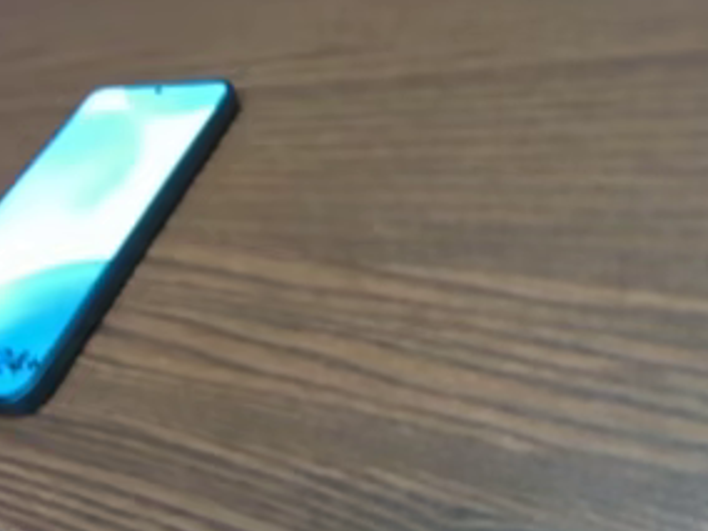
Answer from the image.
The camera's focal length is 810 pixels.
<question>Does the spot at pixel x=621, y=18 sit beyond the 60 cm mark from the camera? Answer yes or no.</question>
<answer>No</answer>
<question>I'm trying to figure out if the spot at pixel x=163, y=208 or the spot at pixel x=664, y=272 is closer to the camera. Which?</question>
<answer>spot at pixel x=664, y=272</answer>
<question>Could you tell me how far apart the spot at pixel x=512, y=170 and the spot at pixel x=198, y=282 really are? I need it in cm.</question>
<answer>11</answer>
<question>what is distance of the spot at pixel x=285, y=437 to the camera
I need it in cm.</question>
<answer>22</answer>
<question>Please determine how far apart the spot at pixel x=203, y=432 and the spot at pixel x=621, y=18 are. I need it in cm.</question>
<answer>22</answer>
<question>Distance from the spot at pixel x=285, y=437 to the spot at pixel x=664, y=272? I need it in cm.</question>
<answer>11</answer>
